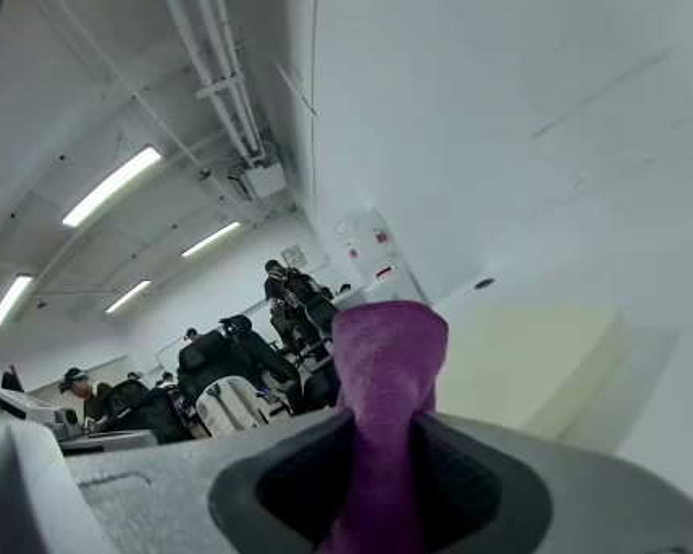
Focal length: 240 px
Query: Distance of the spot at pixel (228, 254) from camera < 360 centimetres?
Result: No
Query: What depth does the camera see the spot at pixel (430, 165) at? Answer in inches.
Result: 32.4 inches
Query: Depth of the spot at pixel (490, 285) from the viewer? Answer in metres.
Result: 0.645 metres
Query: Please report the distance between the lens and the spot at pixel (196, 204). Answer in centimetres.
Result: 389.9 centimetres
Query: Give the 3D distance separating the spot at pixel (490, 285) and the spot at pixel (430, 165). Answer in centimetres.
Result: 48.6 centimetres
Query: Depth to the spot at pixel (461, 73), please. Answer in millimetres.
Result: 487 millimetres
